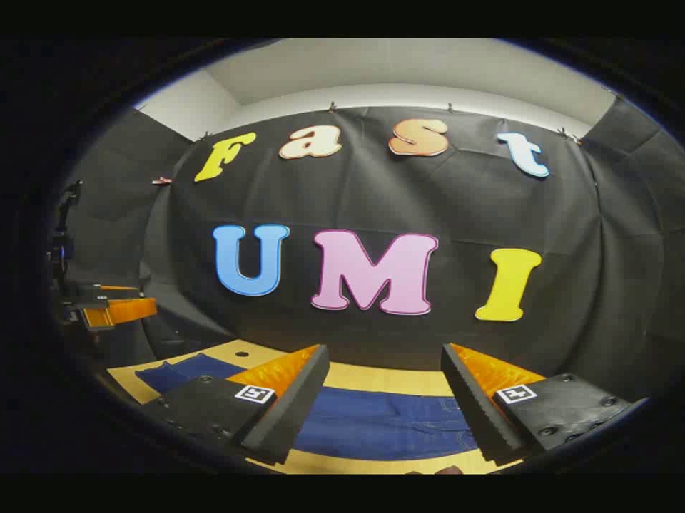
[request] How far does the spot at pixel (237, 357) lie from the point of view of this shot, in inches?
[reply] The spot at pixel (237, 357) sits about 29.6 in away.
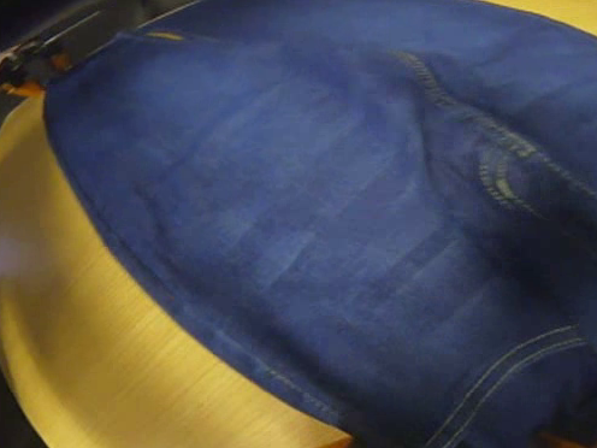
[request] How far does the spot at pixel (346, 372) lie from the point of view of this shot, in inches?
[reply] The spot at pixel (346, 372) sits about 5.6 in away.
